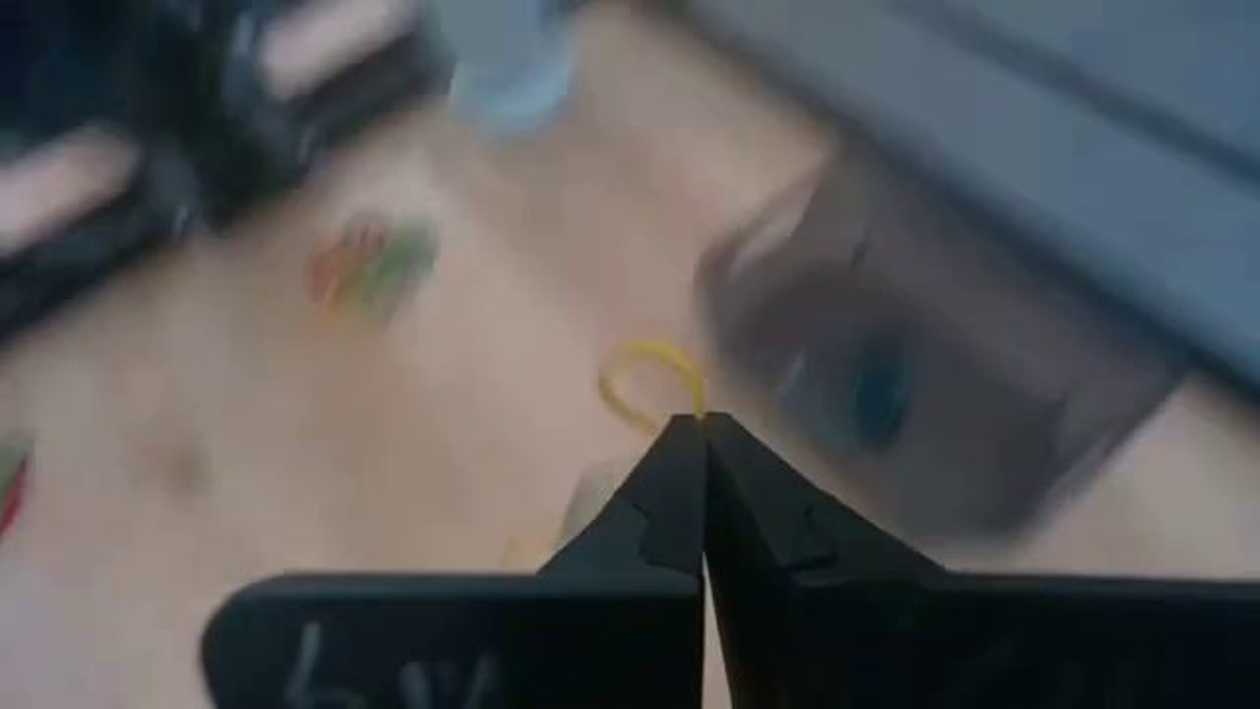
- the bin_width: 0.207 meters
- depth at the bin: 0.374 meters
